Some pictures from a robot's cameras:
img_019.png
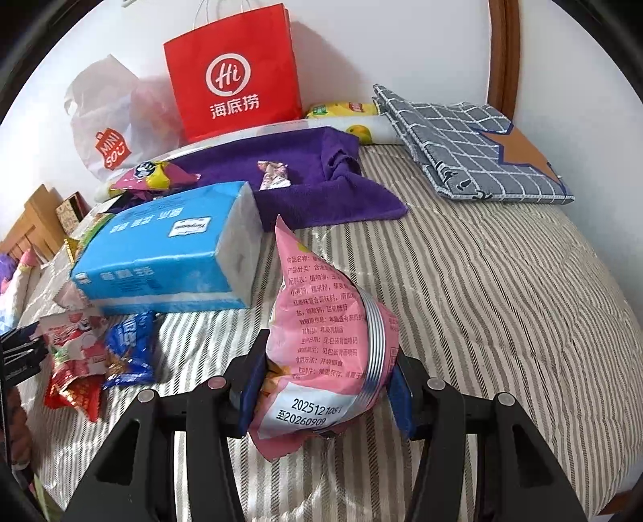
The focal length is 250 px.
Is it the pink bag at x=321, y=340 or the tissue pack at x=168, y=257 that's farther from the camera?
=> The tissue pack sits farther back.
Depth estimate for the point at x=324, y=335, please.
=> Close to 8.8 cm.
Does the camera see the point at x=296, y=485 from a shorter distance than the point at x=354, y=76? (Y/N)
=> Y
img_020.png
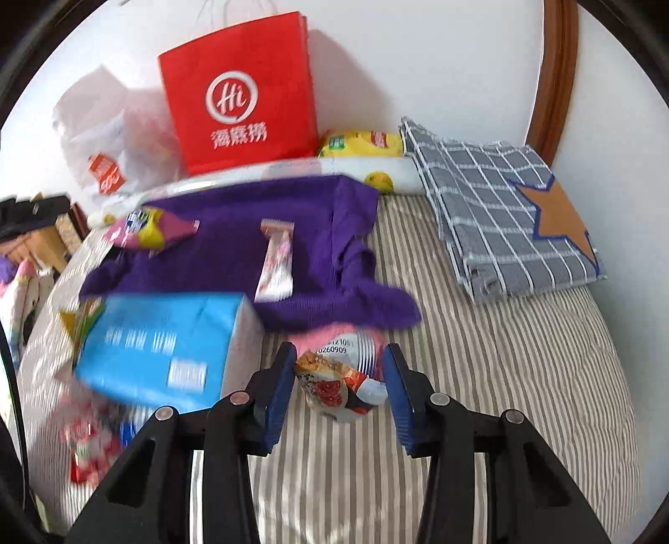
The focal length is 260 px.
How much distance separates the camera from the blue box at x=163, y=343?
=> 13.3 cm, roughly.
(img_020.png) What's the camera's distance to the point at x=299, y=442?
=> That's 15.0 cm.
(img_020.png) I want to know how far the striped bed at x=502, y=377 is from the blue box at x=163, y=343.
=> They're about 25.1 cm apart.
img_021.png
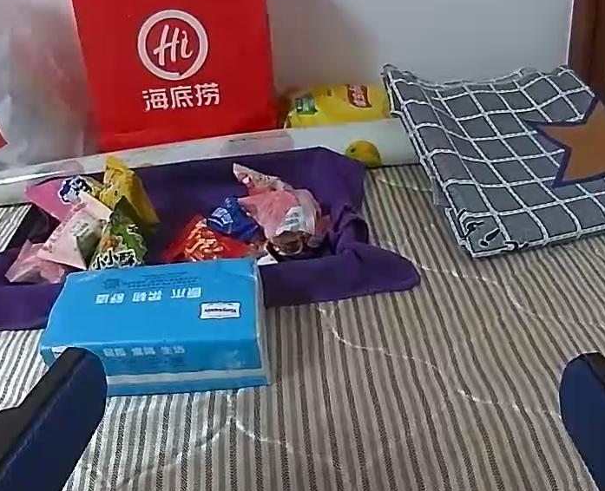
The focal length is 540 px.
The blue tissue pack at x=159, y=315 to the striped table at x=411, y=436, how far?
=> I get 18.2 cm.
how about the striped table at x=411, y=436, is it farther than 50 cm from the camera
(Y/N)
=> N
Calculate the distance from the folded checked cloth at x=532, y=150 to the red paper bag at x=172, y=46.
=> About 42.6 cm, straight-line.
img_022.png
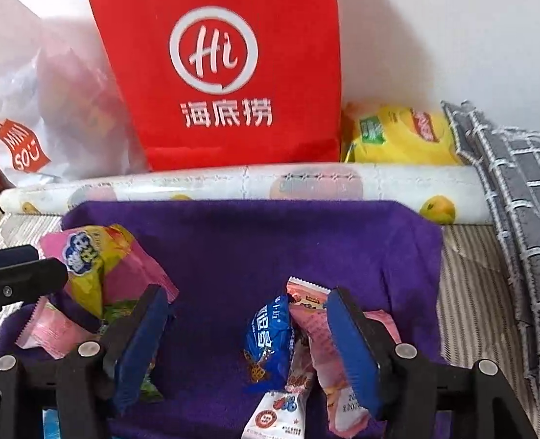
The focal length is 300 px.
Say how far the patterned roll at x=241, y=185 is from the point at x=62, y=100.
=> Approximately 23.2 cm.
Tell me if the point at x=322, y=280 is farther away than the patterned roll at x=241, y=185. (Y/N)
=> N
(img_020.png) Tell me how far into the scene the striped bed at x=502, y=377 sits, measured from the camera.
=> Somewhere near 17.0 cm.
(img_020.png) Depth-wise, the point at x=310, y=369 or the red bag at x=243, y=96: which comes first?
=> The nearer one is the point at x=310, y=369.
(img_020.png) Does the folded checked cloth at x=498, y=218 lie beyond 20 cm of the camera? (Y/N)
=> Y
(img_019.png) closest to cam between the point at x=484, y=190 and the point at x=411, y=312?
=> The point at x=411, y=312, it seems.
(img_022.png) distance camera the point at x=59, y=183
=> Depth: 31.8 cm.
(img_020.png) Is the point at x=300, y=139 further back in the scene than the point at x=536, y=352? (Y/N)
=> Y
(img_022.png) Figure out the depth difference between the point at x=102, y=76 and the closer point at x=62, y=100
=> Around 5.1 cm, I think.
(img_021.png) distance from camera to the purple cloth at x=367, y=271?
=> Close to 43.1 cm.
